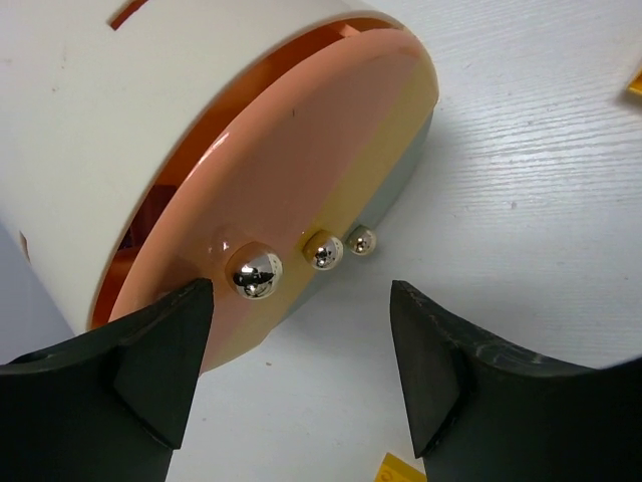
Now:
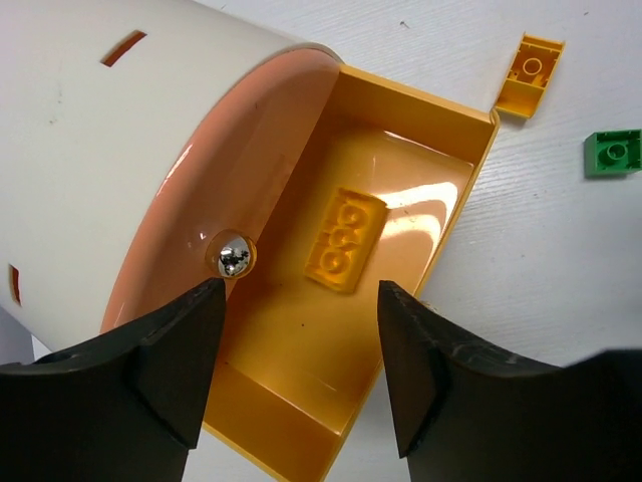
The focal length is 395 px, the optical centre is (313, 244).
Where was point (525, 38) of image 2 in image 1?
out of view
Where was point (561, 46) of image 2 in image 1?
out of view
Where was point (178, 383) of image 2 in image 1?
on the gripper
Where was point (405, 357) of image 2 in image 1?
on the gripper
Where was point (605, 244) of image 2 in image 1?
out of view
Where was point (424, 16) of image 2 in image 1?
out of view
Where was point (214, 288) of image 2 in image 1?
on the gripper
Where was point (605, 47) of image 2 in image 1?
out of view
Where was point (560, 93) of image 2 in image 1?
out of view
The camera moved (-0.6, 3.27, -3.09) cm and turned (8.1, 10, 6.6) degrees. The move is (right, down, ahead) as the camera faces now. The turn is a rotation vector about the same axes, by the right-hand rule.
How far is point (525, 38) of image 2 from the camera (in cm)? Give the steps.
In image 1: out of view, so can't triangulate
Depth ≈ 31.0 cm
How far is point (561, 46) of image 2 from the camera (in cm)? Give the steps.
In image 1: out of view, so can't triangulate
Depth ≈ 30.4 cm
